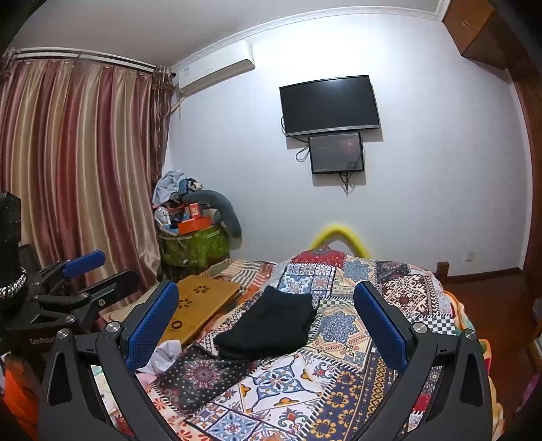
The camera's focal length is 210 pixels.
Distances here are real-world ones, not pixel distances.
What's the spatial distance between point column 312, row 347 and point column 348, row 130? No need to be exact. 1.41 m
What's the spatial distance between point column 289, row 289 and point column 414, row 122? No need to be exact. 1.48 m
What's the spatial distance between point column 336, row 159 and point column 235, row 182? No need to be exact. 0.90 m
